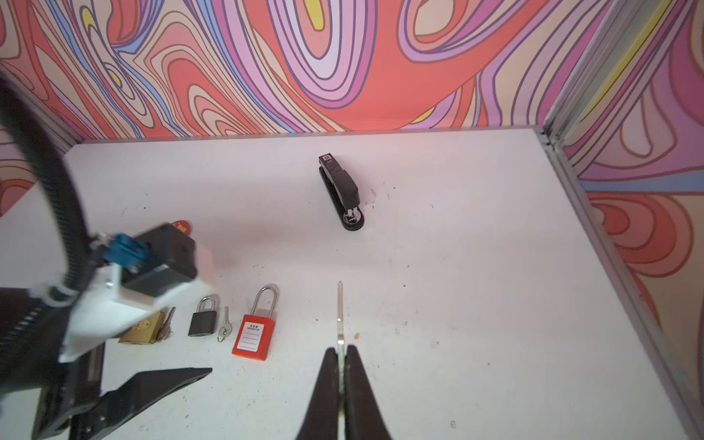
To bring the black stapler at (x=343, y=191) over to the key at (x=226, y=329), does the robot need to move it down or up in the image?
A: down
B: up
A

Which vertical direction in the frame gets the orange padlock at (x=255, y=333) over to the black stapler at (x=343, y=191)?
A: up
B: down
A

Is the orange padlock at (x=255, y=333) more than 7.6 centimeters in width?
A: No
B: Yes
A

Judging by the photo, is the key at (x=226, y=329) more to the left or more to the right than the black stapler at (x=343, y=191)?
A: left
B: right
A

